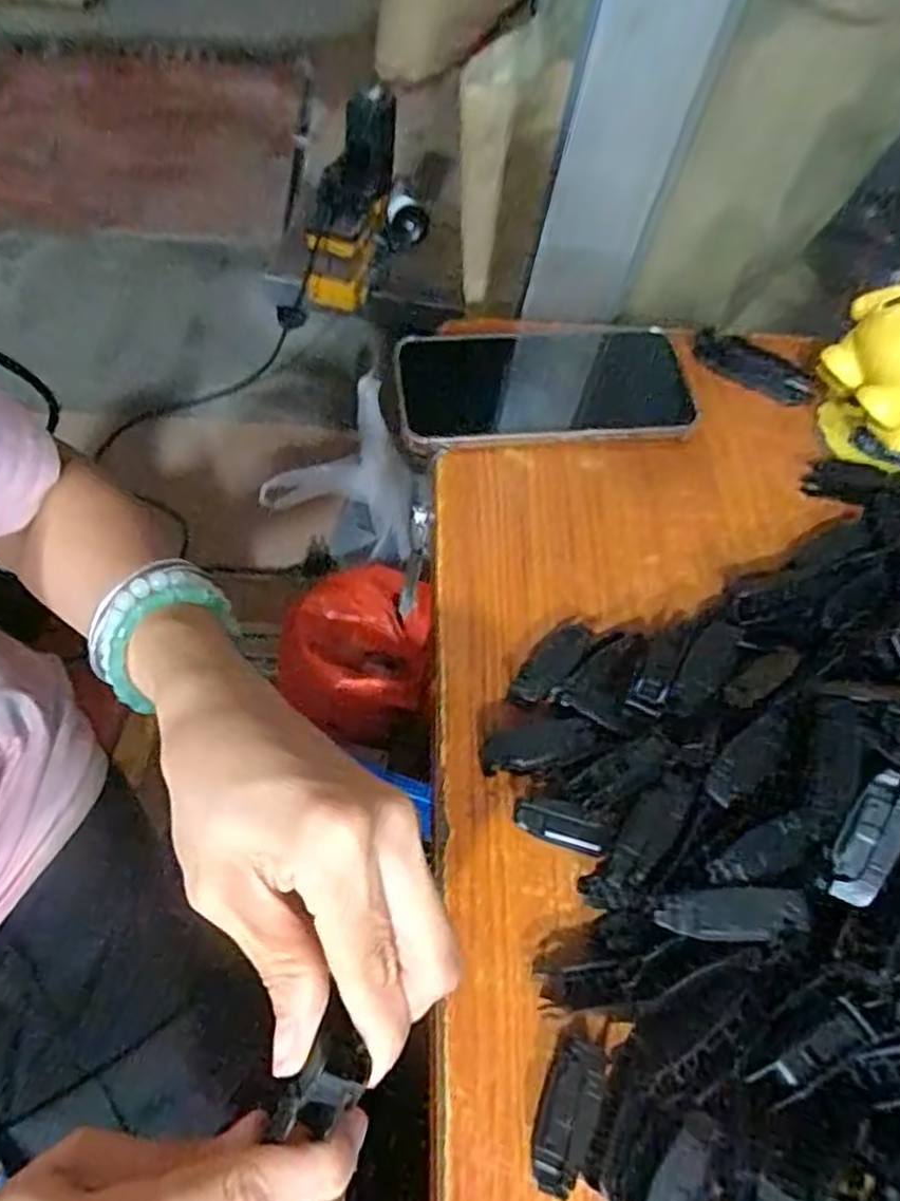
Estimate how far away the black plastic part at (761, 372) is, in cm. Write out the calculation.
Endpoints: (693, 337), (813, 397)
Actual size ≈ 8.0 cm
Apparent size = √((813 - 693)² + (397 - 337)²) = 134 px
Focal length ≈ 730 px
Depth = focal length × actual size / apparent size = 730 × 8.0 / 134 = 43.6 cm
